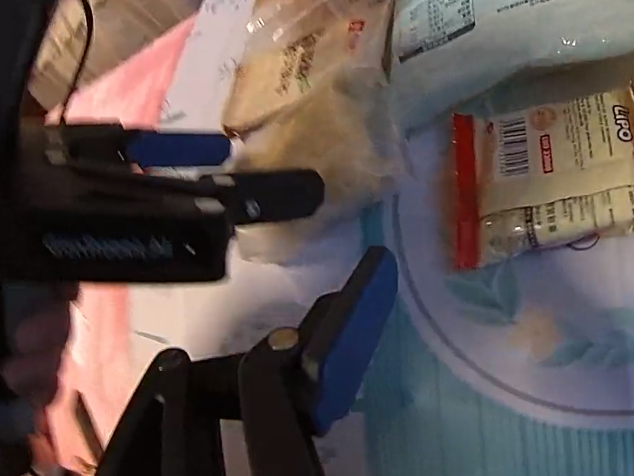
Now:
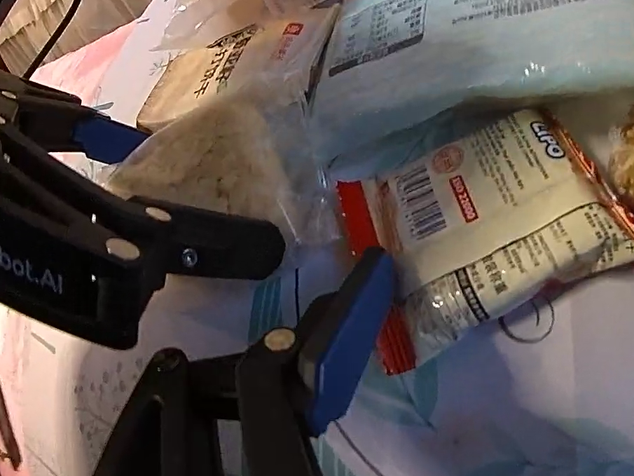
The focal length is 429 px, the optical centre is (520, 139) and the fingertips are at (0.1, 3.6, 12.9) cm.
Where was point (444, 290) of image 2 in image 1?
[513, 219]
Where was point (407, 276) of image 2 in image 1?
[487, 201]
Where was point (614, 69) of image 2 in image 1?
[627, 38]
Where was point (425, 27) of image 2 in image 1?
[476, 16]
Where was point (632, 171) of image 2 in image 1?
out of view
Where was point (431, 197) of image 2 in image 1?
[523, 145]
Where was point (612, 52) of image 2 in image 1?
[625, 25]
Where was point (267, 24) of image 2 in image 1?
[332, 25]
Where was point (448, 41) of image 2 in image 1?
[496, 27]
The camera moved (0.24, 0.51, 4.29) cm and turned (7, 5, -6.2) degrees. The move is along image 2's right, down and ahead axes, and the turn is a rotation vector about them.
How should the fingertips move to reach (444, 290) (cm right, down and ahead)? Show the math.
Same point in image 1: (513, 219)
Lens distortion: too large to triangulate
Depth by eye ≈ 11.5 cm
Right of the camera ≈ -2.2 cm
Down from the camera ≈ 4.3 cm
Offset = (right, down, depth) - fingertips = (-2.2, 4.3, 11.5) - (0.1, 3.6, 12.9) = (-2.3, 0.7, -1.4) cm
Would the fingertips close on that exact spot? maybe
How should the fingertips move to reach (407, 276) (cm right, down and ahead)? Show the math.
Same point in image 1: (487, 201)
Lens distortion: too large to triangulate
Depth by eye ≈ 11.9 cm
Right of the camera ≈ -3.3 cm
Down from the camera ≈ 4.0 cm
Offset = (right, down, depth) - fingertips = (-3.3, 4.0, 11.9) - (0.1, 3.6, 12.9) = (-3.4, 0.4, -1.0) cm
Would the fingertips close on that exact spot? maybe
